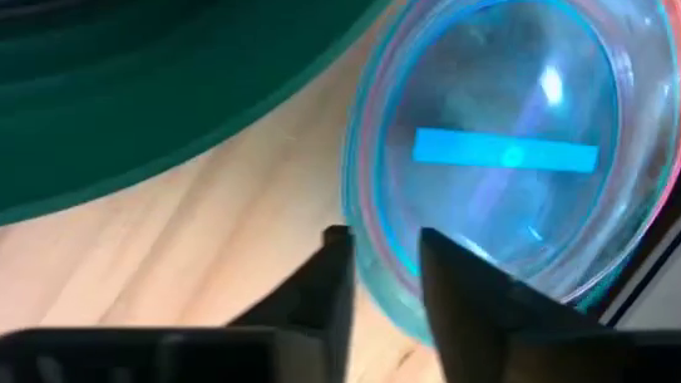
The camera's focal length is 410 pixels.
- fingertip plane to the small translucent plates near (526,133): 6.1 cm.
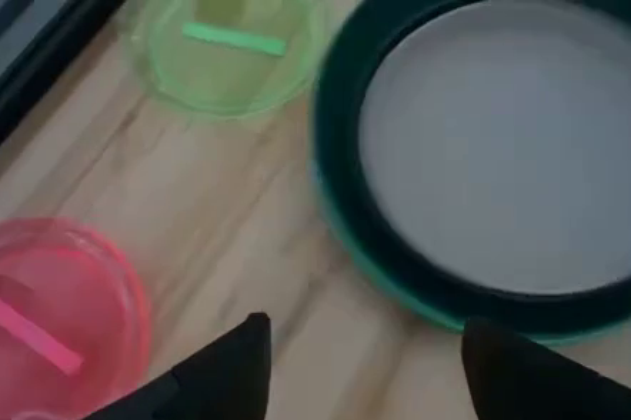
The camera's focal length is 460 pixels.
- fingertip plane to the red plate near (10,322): 15.6 cm.
